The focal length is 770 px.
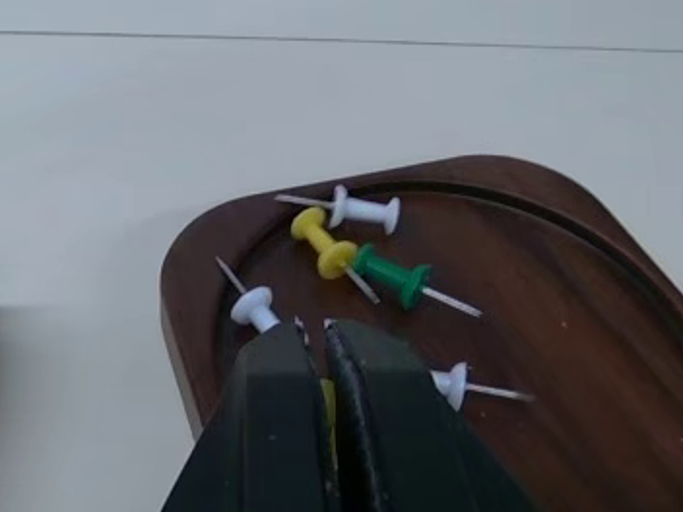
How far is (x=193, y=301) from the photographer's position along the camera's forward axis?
5.97 inches

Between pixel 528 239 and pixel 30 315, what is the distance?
0.376 feet

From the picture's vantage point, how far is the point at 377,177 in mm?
189

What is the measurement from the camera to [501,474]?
2.77 inches

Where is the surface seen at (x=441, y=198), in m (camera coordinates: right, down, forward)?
(0.024, -0.014, 0.191)

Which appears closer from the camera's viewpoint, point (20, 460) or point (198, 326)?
point (20, 460)

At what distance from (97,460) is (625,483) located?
0.314 ft

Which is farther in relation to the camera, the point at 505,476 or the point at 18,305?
the point at 18,305

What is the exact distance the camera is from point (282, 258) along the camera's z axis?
0.558 feet

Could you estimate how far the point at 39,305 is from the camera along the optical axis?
0.151m

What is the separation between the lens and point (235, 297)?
158 mm

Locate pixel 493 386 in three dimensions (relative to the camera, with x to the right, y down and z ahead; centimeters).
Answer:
(3.0, 2.6, 15.8)

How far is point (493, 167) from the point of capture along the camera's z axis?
7.79 inches

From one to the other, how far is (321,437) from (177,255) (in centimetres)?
9.7

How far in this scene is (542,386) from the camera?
16.0 centimetres

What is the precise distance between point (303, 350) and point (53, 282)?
0.092 m

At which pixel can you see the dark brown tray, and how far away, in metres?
(635,452), 0.150 metres
